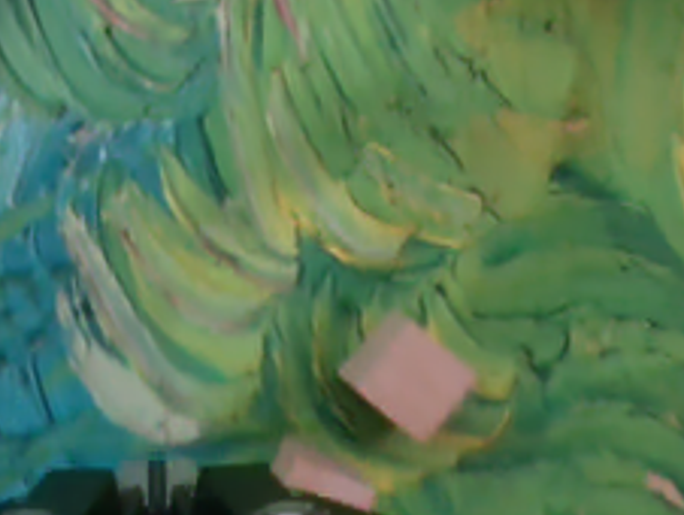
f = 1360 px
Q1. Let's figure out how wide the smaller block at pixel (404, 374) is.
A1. About 2.4 cm across.

